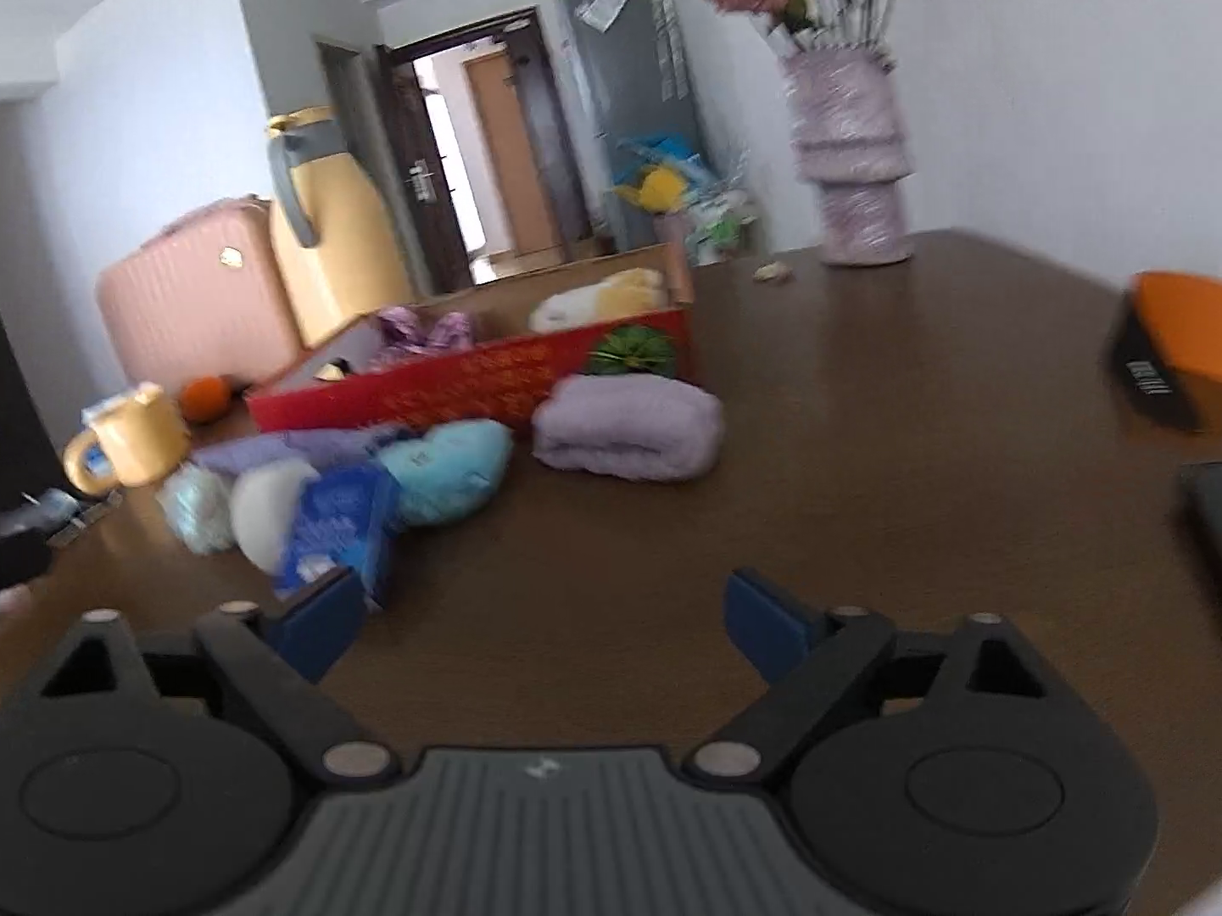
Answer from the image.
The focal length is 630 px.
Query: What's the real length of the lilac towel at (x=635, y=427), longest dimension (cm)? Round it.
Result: 10 centimeters, roughly.
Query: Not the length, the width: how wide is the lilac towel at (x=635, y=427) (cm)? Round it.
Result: Roughly 6 centimeters.
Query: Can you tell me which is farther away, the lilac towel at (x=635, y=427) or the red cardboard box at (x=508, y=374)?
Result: The red cardboard box, it's more distant.
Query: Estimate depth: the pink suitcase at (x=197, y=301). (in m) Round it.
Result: I'd say 0.69 meters.
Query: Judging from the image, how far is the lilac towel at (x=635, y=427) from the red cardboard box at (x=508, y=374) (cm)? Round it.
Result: Somewhere around 11 centimeters.
